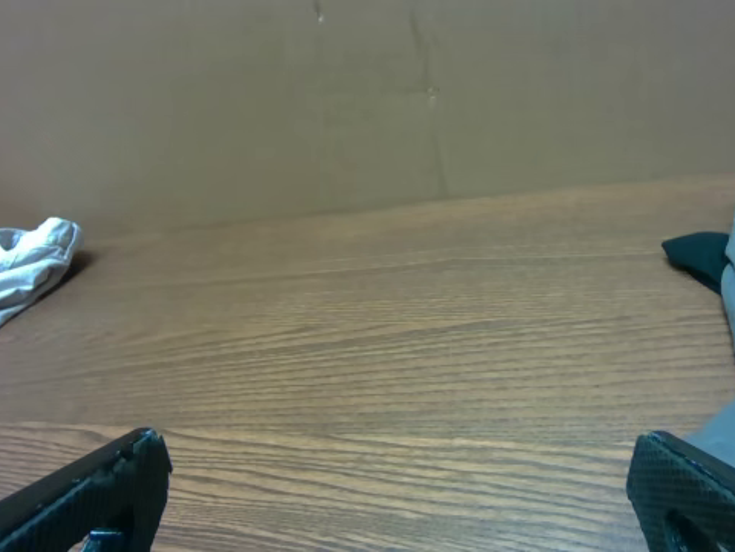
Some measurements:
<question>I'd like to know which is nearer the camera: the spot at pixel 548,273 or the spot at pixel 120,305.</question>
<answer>The spot at pixel 548,273 is closest.</answer>
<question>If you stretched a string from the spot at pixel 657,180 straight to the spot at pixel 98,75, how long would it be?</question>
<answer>Roughly 69.1 centimetres.</answer>
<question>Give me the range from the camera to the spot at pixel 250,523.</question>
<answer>I'd estimate 29.7 centimetres.</answer>
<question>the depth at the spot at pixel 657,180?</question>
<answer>It's about 53.9 centimetres away.</answer>
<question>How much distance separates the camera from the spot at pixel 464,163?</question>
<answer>I'd say 59.5 centimetres.</answer>
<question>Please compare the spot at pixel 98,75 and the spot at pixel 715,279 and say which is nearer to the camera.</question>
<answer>The spot at pixel 715,279 is nearer.</answer>
